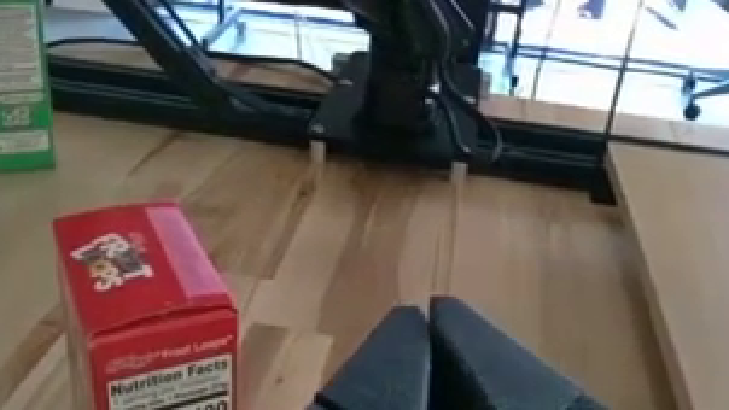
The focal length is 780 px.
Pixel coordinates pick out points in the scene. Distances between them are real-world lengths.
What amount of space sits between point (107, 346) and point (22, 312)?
0.715 ft

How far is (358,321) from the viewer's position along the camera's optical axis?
0.421 meters

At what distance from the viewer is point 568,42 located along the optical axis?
346.6 centimetres

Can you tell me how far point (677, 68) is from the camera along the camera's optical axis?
11.135 feet

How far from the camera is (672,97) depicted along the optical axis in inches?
130.73

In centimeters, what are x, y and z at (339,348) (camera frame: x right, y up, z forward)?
(-1.3, -7.3, 40.1)

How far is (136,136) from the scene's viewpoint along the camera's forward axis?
23.73 inches

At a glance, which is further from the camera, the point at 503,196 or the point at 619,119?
the point at 619,119

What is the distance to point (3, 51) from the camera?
0.488 m

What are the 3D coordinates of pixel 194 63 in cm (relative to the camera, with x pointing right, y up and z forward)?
(-13.0, 10.8, 59.5)

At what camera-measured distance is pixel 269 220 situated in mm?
506

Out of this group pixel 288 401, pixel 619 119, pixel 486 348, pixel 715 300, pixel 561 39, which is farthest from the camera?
pixel 561 39

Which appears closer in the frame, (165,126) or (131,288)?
(131,288)

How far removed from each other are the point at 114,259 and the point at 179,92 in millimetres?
427

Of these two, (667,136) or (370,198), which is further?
(667,136)

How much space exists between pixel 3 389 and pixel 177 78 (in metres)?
0.307

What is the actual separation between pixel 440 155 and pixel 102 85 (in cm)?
29.2

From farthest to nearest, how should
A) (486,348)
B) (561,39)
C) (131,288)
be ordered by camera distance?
1. (561,39)
2. (131,288)
3. (486,348)

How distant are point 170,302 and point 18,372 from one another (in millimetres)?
183

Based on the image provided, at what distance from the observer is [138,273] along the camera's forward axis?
0.765 feet

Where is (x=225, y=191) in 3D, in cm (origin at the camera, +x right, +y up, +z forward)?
(-9.5, 0.9, 53.7)

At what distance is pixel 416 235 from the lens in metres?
0.507

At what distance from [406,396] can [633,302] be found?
1.374 feet
